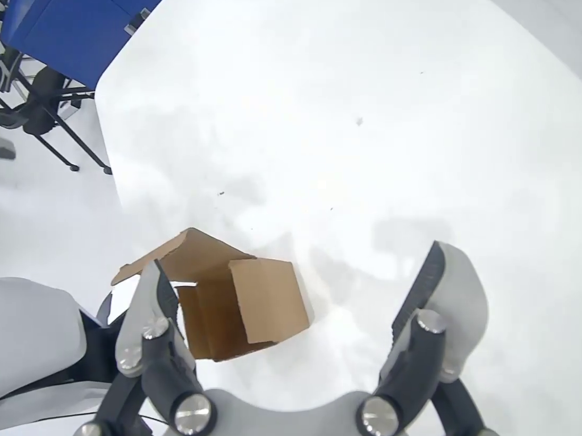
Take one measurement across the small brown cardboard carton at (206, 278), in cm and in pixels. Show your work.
Real size ≈ 12.2 cm
Edge pixels: (165, 242), (279, 341)
Apparent size = sqrt((279 - 165)^2 + (341 - 242)^2) = 151 px
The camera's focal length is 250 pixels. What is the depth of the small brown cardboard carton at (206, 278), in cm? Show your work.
Distance = focal length * real size / apparent size = 250 * 12.2 / 151 = 20.2 cm
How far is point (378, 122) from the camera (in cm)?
28.3
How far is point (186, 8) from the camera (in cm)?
45.1
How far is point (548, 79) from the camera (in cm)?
22.0
